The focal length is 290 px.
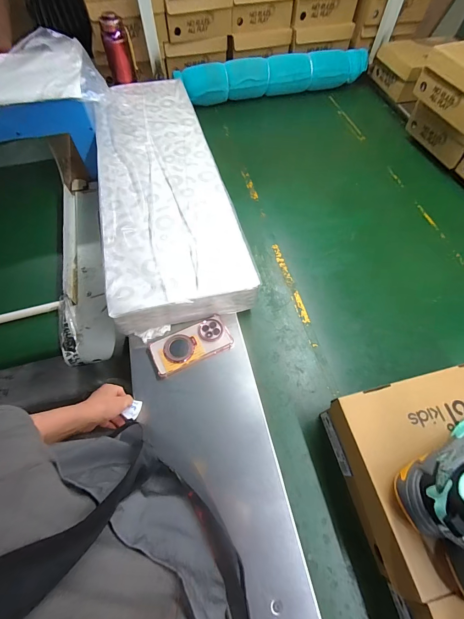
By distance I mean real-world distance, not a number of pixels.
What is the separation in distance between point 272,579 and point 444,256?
82.0cm

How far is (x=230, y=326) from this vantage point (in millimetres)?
630

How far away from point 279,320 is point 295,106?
3.276ft

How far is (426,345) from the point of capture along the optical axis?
2.090 ft

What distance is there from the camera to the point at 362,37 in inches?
46.37

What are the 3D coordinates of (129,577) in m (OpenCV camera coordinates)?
(-0.056, 0.146, 0.157)

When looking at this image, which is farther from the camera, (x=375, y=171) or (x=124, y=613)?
(x=375, y=171)

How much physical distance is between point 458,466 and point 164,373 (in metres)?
0.46

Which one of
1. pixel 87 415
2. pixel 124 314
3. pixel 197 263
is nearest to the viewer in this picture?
pixel 87 415

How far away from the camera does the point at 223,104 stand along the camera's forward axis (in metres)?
1.16

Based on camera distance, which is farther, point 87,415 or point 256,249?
point 256,249

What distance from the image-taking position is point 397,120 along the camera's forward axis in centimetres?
109.5

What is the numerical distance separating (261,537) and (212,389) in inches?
9.49

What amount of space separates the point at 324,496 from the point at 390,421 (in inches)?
7.05

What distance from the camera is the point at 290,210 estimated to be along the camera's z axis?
2.825 ft

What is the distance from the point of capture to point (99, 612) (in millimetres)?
130

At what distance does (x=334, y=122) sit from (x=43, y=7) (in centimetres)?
129.8

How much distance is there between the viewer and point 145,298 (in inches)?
22.23

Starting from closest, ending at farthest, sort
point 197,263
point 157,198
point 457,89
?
point 197,263
point 157,198
point 457,89

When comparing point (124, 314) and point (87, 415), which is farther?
point (124, 314)

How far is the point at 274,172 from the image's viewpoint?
0.94 m

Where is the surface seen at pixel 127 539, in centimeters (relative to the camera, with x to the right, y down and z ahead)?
(-6.5, 14.4, 18.0)

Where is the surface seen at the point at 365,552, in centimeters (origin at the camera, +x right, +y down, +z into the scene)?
(21.5, 39.3, 46.5)
